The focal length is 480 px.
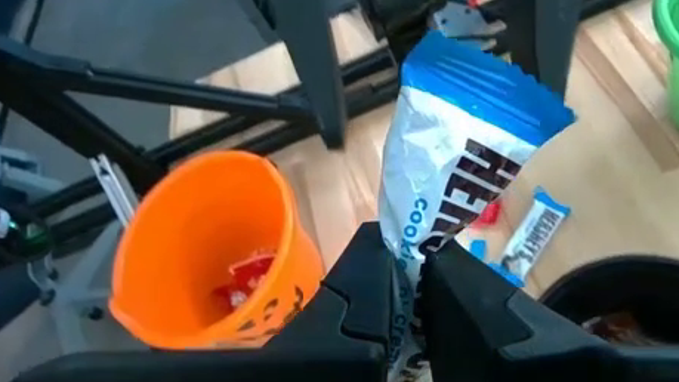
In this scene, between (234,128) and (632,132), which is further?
(234,128)

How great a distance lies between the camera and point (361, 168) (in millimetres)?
538

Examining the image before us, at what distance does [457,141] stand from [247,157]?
13.57 inches

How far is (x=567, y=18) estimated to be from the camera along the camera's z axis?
0.300ft

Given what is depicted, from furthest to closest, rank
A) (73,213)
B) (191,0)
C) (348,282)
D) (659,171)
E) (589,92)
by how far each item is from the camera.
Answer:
1. (191,0)
2. (73,213)
3. (589,92)
4. (659,171)
5. (348,282)

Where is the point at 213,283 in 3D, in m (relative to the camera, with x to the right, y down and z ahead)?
(-0.124, 0.091, 0.492)

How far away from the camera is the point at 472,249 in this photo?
437mm

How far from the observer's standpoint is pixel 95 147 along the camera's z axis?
0.535m

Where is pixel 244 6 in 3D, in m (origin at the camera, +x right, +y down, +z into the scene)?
(-0.321, -0.630, 1.643)

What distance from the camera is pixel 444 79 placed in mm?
87

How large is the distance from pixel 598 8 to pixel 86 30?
2.731 metres

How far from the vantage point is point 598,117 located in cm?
45.4

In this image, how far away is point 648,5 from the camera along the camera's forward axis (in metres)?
0.490

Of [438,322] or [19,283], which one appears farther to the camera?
[19,283]

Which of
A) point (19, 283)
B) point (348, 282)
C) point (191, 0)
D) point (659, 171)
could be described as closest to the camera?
point (348, 282)

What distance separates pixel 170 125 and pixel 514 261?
502 mm

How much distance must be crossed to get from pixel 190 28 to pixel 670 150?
7.098ft

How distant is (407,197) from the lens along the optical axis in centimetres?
9.0

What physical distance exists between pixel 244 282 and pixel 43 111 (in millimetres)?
256

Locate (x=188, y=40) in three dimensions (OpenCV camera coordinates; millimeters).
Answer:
(-669, -671, 2168)

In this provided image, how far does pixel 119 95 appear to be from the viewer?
0.482m

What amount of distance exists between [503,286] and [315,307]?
2.9 centimetres

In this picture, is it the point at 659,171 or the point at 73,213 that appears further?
the point at 73,213
